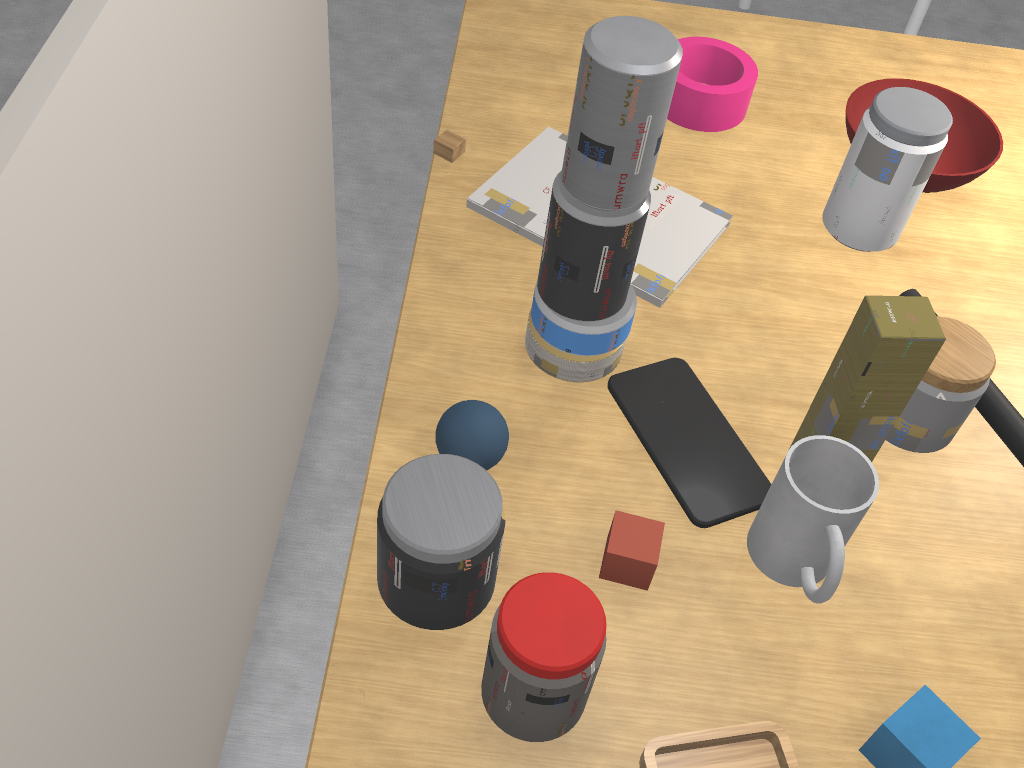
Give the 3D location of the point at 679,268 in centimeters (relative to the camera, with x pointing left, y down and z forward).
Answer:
(-15.6, -10.7, 99.8)

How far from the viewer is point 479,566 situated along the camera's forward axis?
0.697 m

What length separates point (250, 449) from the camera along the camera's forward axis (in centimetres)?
124.8

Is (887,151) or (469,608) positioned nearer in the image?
(469,608)

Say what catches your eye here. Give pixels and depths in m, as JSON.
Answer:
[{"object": "can", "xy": [588, 256], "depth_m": 0.801}, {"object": "phone", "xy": [690, 442], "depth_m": 0.871}]

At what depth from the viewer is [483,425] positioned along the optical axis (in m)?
0.803

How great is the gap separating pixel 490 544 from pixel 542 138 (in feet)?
1.775

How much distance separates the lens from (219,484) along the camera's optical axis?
1120 mm

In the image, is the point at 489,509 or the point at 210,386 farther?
the point at 210,386

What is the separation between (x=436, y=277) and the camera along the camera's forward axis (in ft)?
3.199

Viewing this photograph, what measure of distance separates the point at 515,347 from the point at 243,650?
2.160 feet

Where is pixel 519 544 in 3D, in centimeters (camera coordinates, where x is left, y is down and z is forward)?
(-0.6, 12.0, 80.3)

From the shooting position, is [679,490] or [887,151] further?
[887,151]

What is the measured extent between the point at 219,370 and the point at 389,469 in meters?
0.307

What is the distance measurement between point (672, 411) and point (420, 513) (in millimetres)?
283

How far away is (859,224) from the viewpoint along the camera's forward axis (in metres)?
1.027

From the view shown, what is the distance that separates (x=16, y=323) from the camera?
1.968ft

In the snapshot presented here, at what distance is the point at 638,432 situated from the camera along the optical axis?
2.868 ft
